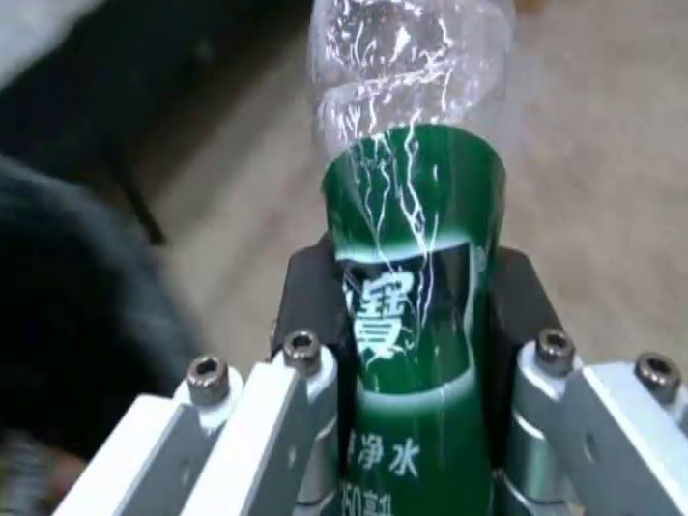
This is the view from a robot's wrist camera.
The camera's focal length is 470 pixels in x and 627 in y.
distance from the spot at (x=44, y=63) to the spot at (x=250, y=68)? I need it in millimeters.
approximately 653 mm
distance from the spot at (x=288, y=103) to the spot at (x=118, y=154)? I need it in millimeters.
approximately 397 mm
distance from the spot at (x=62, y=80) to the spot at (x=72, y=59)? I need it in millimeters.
approximately 28 mm
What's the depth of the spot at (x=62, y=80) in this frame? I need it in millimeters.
approximately 673 mm
